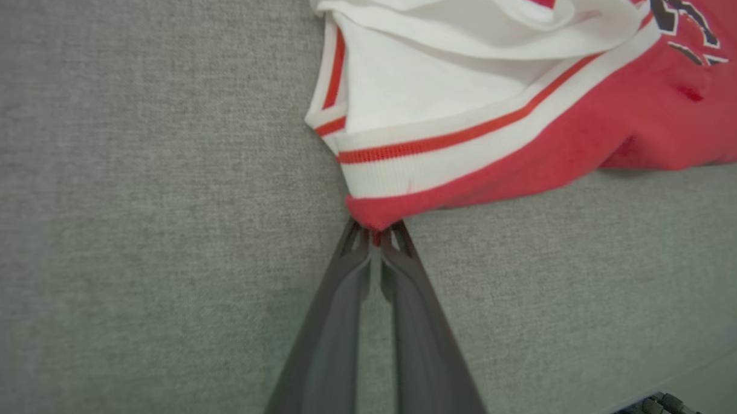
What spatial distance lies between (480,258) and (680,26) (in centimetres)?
16.5

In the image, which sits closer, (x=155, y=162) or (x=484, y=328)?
(x=155, y=162)

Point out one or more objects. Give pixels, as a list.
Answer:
- white sleeve band (464, 141)

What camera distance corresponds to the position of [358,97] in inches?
3.64

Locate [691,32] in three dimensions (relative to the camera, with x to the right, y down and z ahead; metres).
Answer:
(0.170, -0.092, 0.142)

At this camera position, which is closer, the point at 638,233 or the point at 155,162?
the point at 155,162

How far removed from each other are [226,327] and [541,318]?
119mm

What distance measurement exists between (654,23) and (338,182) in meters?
0.16

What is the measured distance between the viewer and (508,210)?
120mm

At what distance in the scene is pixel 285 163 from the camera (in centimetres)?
10.1

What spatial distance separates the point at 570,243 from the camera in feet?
0.42

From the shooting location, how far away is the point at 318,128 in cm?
10.0

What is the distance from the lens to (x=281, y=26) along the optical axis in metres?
0.11

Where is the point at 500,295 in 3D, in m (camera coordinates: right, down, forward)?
(0.052, 0.035, 0.116)

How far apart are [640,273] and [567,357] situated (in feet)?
0.19

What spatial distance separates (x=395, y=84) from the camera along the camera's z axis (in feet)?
0.32

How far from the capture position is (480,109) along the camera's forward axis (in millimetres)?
103
